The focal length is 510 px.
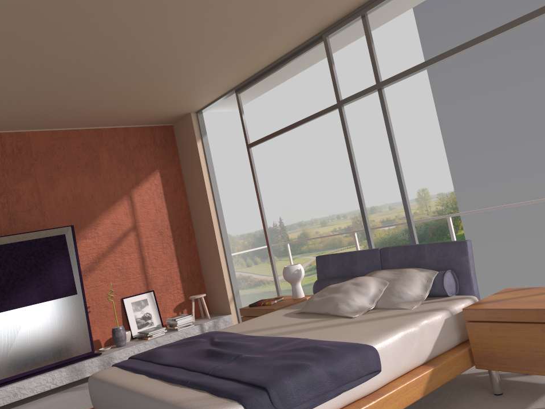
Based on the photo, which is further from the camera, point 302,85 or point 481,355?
point 302,85

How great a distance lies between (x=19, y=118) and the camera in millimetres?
5863

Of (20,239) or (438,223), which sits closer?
(20,239)

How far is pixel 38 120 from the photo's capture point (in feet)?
19.9

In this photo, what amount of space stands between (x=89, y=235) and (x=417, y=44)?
21281 millimetres

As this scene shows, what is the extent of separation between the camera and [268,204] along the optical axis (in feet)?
78.9

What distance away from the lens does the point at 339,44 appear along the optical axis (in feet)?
18.5

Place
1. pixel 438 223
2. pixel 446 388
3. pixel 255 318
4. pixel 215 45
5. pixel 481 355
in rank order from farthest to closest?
pixel 438 223 → pixel 215 45 → pixel 255 318 → pixel 446 388 → pixel 481 355

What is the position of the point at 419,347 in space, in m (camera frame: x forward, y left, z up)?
(3.08, -0.89, -0.87)

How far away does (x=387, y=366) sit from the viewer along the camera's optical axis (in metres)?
2.89

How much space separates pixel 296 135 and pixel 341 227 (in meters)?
4.83

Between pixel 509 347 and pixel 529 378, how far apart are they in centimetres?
52

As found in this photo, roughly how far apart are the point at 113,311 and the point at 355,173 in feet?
12.3

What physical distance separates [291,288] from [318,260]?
1916 cm

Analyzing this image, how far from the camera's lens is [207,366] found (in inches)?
116

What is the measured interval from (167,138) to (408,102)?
735 inches

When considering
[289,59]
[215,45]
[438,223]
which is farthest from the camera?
[438,223]

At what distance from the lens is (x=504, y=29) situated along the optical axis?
12.1 ft

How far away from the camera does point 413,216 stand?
23.7 meters

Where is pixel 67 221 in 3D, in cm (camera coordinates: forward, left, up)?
(650, 262, -22)

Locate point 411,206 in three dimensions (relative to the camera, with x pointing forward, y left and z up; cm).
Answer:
(2377, -653, -9)

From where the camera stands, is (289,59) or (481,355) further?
(289,59)

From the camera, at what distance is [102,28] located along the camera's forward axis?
4056 millimetres
